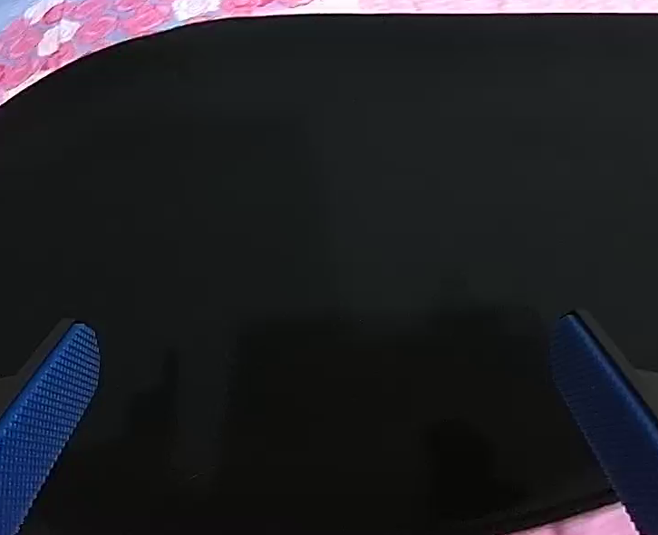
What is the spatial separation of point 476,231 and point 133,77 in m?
0.163

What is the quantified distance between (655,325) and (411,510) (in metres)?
0.090

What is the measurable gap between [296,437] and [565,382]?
0.257ft

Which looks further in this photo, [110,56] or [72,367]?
[110,56]

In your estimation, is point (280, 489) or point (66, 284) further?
point (66, 284)

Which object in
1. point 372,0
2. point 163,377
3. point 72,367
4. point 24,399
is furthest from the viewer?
point 372,0

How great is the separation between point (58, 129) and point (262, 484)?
0.182 m

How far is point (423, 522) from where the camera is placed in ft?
0.454

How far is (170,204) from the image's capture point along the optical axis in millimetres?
207

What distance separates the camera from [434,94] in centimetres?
21.1

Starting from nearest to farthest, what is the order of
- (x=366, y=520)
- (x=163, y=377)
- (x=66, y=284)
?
(x=366, y=520), (x=163, y=377), (x=66, y=284)

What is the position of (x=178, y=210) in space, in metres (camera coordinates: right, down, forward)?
(-0.057, -0.020, 0.205)

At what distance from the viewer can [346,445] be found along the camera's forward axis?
0.153 meters

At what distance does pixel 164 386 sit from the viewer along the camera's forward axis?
0.172m

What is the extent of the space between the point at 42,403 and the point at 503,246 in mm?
142

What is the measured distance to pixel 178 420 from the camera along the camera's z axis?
0.165 meters

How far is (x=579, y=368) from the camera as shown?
0.103 metres

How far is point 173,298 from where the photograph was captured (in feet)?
0.612

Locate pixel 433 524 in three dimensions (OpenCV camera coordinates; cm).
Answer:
(2.8, 7.0, 13.8)

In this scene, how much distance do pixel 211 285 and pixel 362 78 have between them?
0.103 m

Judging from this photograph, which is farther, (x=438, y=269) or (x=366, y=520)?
(x=438, y=269)

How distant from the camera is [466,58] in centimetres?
21.5

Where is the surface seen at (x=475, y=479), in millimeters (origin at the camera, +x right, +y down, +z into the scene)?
(39, 59, 142)
